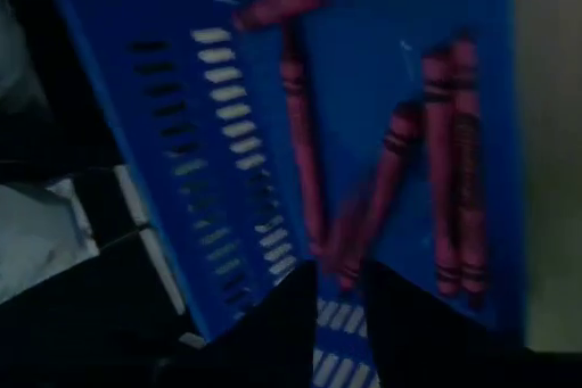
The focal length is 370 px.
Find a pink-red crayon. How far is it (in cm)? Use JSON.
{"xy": [293, 62], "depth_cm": 12.3}
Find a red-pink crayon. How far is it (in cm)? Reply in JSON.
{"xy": [436, 62], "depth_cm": 9.3}
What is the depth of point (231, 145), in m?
0.142
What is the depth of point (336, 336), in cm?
13.2
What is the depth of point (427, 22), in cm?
9.8
